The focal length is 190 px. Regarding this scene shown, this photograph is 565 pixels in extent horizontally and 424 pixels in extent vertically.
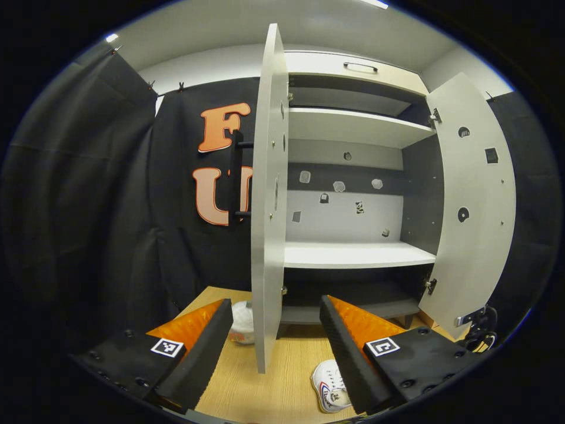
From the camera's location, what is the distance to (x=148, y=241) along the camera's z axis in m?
0.775

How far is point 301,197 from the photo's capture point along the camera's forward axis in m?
0.752

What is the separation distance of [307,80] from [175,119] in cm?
82.9

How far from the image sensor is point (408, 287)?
1.842 feet

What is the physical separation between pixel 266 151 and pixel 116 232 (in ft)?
2.986

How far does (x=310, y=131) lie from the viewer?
0.654m

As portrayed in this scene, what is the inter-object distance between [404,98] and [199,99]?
3.692 feet

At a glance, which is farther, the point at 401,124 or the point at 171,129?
the point at 171,129

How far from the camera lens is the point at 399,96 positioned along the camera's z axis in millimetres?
505

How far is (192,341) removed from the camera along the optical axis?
77mm

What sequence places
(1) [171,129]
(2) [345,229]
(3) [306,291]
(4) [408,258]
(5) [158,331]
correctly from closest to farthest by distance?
(5) [158,331]
(4) [408,258]
(3) [306,291]
(2) [345,229]
(1) [171,129]

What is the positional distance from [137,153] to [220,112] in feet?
1.775

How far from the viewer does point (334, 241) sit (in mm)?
733

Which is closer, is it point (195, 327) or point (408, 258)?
point (195, 327)

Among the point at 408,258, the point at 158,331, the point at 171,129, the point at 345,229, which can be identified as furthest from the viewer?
the point at 171,129

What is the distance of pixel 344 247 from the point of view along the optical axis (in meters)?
0.639

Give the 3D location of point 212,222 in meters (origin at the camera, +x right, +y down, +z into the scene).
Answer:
(-0.361, 0.060, 0.917)

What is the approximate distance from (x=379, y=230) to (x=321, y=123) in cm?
54.7

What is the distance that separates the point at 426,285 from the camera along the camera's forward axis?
424 millimetres

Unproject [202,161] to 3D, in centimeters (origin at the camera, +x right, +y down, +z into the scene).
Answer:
(-42.2, -30.6, 90.5)

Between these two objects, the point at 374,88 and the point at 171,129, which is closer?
the point at 374,88

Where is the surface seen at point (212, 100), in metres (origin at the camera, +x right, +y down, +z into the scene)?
(-0.422, -0.777, 0.901)

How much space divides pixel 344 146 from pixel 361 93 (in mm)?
282
